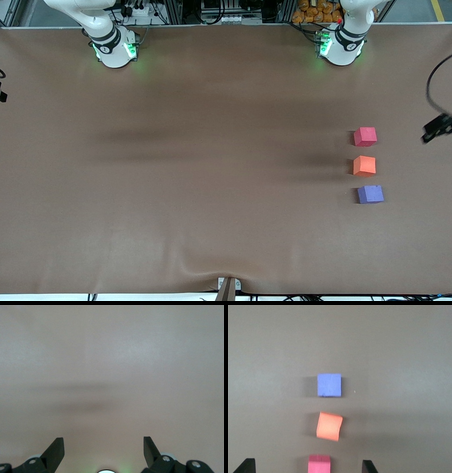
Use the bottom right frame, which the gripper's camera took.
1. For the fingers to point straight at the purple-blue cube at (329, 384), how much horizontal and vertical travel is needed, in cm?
3.4 cm right / 8.0 cm up.
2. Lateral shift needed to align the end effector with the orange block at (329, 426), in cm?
3.4 cm right.
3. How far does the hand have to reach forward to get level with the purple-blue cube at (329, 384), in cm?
32.4 cm.
